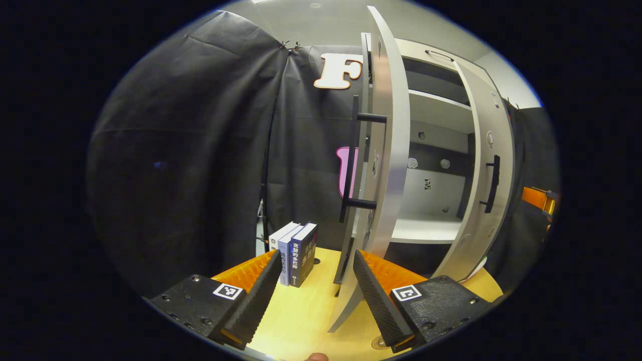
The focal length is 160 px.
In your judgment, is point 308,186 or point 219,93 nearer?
point 219,93

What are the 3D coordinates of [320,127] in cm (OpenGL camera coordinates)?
(0.1, 28.8, -68.7)

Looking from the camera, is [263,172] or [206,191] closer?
[206,191]

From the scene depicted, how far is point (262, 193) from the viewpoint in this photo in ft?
2.28

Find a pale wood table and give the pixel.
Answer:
(305, 310)

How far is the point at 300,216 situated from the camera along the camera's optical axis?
762 millimetres

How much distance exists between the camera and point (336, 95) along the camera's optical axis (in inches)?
25.26

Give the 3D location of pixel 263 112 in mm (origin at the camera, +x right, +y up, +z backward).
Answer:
(-244, 344, -594)

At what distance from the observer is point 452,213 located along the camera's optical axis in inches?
20.64

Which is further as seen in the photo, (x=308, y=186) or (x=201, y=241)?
(x=308, y=186)

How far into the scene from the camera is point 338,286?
1.569ft

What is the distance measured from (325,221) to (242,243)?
1.331 feet

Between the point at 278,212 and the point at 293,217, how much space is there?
86mm

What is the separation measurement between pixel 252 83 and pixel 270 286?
0.72m

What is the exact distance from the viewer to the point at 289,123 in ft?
2.26

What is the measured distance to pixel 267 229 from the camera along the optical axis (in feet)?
2.41

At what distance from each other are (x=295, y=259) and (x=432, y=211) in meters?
0.58

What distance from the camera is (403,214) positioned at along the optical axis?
570 millimetres
